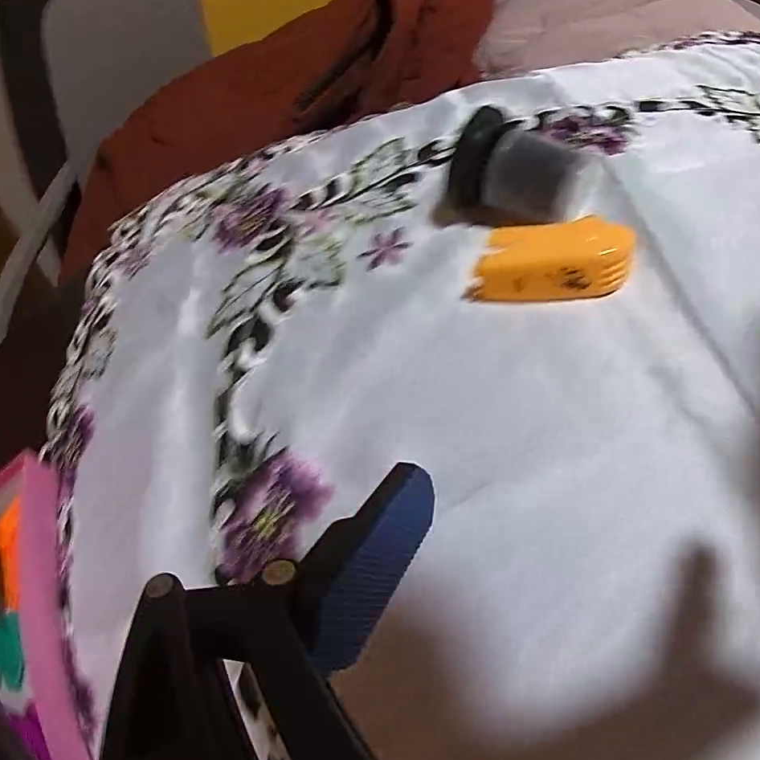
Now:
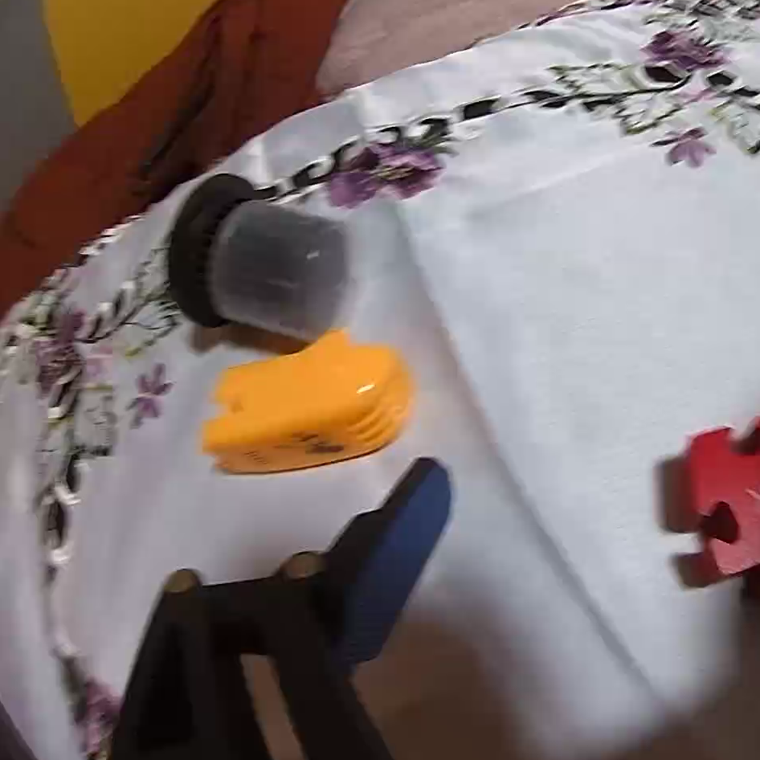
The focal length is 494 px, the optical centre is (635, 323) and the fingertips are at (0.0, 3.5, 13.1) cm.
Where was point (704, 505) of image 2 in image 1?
out of view
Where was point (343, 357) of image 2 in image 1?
[599, 230]
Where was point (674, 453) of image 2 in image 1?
out of view
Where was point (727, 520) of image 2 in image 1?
out of view
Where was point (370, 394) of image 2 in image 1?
[619, 253]
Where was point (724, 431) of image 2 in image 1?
out of view
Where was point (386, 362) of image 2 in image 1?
[631, 237]
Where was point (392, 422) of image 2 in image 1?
[624, 275]
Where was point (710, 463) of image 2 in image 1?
out of view
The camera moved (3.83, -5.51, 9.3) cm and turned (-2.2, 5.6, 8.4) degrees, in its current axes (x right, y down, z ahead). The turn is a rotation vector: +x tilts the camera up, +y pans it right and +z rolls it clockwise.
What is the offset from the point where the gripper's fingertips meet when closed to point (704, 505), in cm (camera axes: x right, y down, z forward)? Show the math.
Match in image 1: out of view, so can't triangulate
Estimated depth ≈ 11.1 cm
Right of the camera ≈ 1.6 cm
Down from the camera ≈ 4.3 cm
From the fingertips = (right, down, depth) - fingertips = (1.6, 4.3, 11.1) - (0.0, 3.5, 13.1) = (1.6, 0.8, -2.0) cm
Between the fingers? yes
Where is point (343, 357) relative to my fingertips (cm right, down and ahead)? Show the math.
Match in image 1: (599, 230)
Lens distortion: too large to triangulate
Estimated depth ≈ 12.0 cm
Right of the camera ≈ -8.1 cm
Down from the camera ≈ 0.9 cm
From the fingertips = (right, down, depth) - fingertips = (-8.1, 0.9, 12.0) - (0.0, 3.5, 13.1) = (-8.1, -2.6, -1.1) cm
Between the fingers? no
